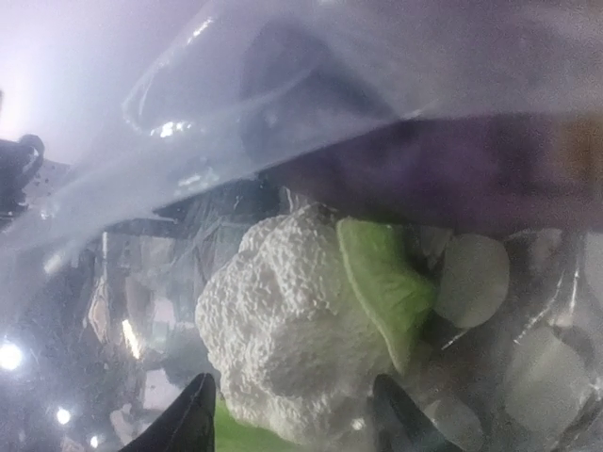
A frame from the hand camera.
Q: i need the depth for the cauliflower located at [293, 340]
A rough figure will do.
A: 87 mm
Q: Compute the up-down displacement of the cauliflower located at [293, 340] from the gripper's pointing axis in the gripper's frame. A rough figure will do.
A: up 21 mm
